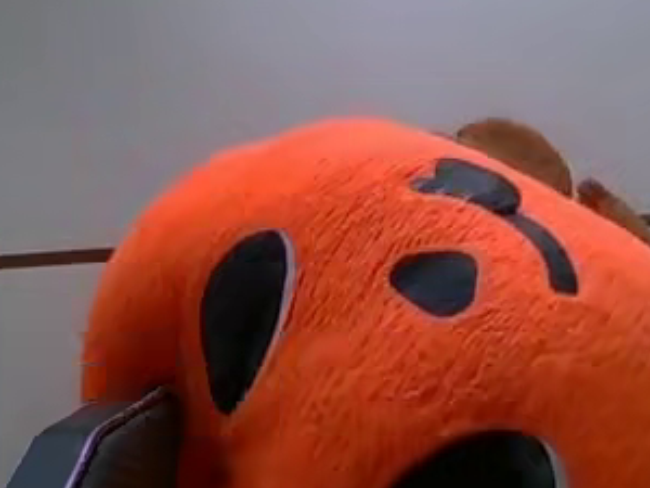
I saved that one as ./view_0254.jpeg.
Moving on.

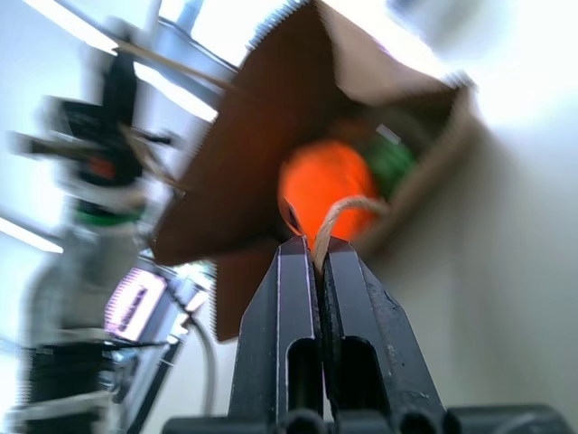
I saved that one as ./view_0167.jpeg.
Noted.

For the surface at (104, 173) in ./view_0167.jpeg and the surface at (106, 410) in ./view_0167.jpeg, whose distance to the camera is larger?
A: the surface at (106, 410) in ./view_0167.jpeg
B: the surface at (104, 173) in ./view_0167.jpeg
A
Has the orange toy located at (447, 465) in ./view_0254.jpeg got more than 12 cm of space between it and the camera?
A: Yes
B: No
B
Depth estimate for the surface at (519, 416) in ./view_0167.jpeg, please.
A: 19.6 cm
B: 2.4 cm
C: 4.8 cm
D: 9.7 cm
C
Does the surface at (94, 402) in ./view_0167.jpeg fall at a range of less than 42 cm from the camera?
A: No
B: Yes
B
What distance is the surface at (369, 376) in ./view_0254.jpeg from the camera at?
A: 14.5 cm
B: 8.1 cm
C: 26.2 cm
B
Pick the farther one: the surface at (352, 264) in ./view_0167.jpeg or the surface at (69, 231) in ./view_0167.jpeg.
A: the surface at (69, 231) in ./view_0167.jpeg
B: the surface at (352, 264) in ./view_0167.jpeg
A
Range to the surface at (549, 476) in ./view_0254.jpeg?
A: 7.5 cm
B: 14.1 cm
A
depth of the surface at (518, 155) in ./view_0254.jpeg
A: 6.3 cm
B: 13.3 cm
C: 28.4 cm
B
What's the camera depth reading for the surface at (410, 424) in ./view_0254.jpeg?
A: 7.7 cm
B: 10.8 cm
A
